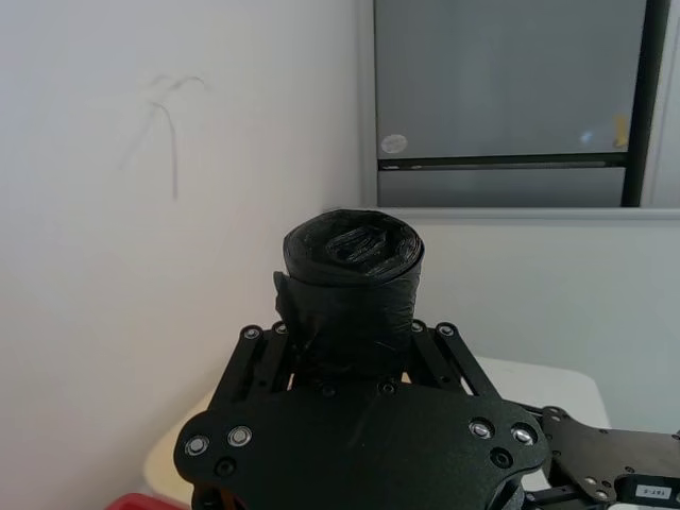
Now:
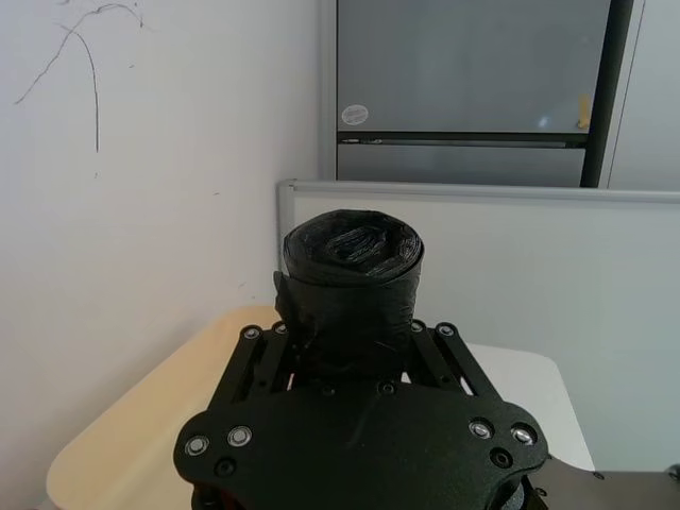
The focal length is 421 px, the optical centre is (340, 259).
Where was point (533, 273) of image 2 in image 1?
[572, 292]
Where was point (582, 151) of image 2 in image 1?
[622, 169]
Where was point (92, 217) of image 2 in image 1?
[171, 252]
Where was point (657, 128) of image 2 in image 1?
out of view
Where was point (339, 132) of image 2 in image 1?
[380, 160]
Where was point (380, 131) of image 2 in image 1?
[419, 157]
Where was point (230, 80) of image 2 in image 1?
[280, 124]
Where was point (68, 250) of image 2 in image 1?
[153, 281]
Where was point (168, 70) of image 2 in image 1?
[229, 124]
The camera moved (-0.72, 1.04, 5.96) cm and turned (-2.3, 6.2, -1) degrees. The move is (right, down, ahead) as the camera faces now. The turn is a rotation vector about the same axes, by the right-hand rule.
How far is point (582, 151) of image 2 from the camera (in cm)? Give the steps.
Same point in image 1: (622, 169)
Lens distortion: small
Without the rotation = (622, 169) rotated by (2.3, -6.2, 1) degrees = (564, 162)
Parallax in x = 564 - 582 = -18 px
Pixels from centre = 564 - 340 = 224 px
Depth = (focal length · move right - pixels from centre · move ahead) / parallax = (421 · (-0.72) - 224 · 5.96) / (-18) = (-303.12 - 1335.04) / (-18) = -1638.16 / (-18) = 91.0 cm
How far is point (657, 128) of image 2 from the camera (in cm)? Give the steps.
Same point in image 1: out of view, so can't triangulate
Estimated depth ≈ 87.7 cm
